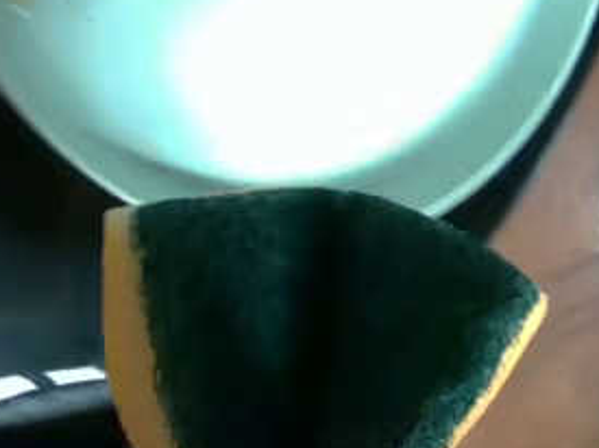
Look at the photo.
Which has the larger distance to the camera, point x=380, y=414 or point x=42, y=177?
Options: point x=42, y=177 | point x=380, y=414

point x=42, y=177

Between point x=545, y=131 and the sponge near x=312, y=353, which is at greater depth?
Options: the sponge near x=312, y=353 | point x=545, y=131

point x=545, y=131

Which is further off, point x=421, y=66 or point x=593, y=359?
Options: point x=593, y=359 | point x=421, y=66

point x=593, y=359

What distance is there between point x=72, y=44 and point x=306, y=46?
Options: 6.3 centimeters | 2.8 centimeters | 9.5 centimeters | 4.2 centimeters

6.3 centimeters

